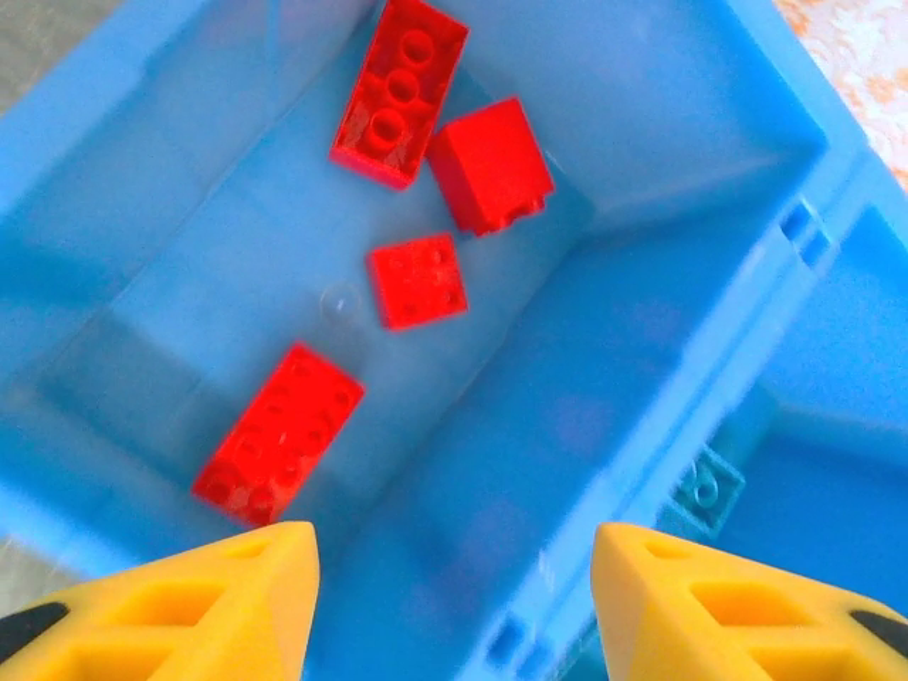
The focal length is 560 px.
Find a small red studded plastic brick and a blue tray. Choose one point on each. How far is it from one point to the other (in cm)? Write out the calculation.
Small red studded plastic brick: pixel (417, 280), depth ≈ 21.5 cm
Blue tray: pixel (185, 233), depth ≈ 20.3 cm
Difference across the image ≈ 8.6 cm
Depth difference = 21.5 - 20.3 = 1.2 cm
Total distance = √(difference across the image² + depth difference²) = √(8.6² + 1.2²) = 8.7 cm
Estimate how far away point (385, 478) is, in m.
0.233
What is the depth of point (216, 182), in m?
0.201
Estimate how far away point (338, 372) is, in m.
0.206
